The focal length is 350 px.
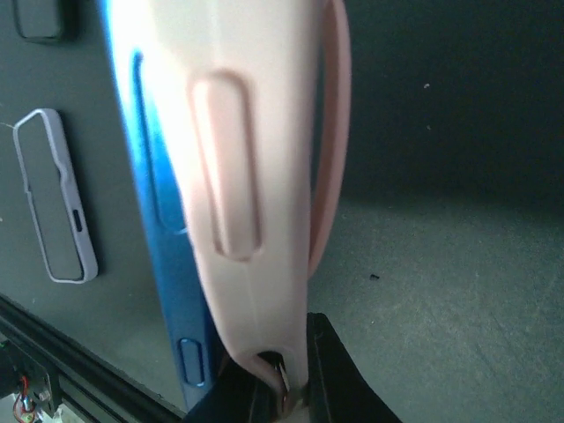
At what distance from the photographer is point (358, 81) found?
0.478ft

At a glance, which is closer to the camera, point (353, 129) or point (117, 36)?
point (117, 36)

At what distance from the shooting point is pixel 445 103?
0.424 ft

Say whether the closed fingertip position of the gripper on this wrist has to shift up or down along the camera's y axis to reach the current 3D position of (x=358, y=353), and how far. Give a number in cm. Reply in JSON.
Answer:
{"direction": "down", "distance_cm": 3.7}

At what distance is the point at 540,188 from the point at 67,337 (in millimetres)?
432

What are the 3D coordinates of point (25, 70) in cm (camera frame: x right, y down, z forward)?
(-22.9, -12.9, 30.8)

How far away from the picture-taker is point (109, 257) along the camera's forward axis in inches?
11.28

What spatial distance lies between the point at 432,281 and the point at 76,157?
11.18 inches

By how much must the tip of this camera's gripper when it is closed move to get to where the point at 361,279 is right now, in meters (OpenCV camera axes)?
(0.036, -0.002, 0.067)

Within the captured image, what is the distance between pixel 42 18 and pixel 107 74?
0.241 ft

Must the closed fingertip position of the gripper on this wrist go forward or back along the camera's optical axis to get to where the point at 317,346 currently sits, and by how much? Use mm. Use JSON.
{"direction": "back", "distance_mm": 24}

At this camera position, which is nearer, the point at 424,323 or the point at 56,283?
the point at 424,323

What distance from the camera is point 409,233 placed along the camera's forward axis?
0.478ft

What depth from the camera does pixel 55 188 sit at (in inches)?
11.49

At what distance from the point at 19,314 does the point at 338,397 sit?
524 mm

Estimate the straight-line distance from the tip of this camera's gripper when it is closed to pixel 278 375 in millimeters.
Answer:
28

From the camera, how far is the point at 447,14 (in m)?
0.123

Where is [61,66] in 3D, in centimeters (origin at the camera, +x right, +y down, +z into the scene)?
(-17.5, -11.7, 27.4)

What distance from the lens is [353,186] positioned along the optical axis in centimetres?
15.6

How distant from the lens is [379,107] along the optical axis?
0.143 meters

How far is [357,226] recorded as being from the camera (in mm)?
158

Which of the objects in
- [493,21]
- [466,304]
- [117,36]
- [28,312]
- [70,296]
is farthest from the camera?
[28,312]

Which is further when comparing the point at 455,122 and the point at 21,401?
the point at 21,401

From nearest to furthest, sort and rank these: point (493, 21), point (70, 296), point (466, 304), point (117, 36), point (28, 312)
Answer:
point (117, 36), point (493, 21), point (466, 304), point (70, 296), point (28, 312)

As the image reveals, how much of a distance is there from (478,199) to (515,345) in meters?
0.058

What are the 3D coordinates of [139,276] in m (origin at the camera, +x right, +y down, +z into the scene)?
(-0.108, 0.049, 0.266)

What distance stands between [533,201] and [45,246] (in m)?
0.378
